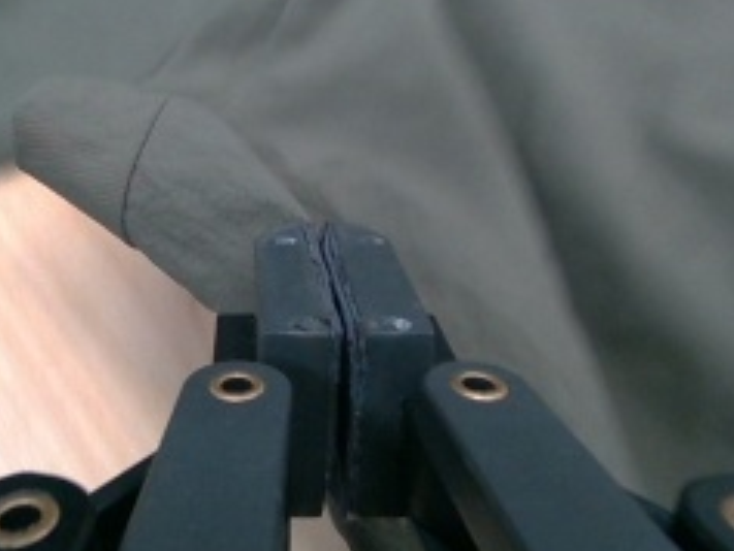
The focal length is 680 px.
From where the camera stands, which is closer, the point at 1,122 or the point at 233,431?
the point at 233,431

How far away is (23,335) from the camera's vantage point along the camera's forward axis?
0.171 meters

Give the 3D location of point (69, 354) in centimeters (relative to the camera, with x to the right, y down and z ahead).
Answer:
(-7.8, 2.1, 16.8)

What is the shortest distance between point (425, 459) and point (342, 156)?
4.77 inches

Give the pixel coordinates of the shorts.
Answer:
[165,177]

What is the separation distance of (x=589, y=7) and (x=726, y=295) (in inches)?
3.80

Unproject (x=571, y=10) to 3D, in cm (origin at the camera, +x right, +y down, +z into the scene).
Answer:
(5.9, -7.8, 20.4)

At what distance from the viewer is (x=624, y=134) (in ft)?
0.607

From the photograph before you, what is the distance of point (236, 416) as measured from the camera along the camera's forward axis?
65 mm

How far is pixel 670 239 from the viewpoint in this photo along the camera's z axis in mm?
170

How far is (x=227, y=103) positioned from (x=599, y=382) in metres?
0.124

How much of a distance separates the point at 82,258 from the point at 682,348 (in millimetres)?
150

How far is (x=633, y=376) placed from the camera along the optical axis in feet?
0.511

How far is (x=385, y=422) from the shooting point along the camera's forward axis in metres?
0.081

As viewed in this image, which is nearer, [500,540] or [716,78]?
[500,540]

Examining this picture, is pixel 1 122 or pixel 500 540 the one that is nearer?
pixel 500 540

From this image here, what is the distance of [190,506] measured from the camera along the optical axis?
0.054m

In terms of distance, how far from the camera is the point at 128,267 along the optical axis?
17.9cm
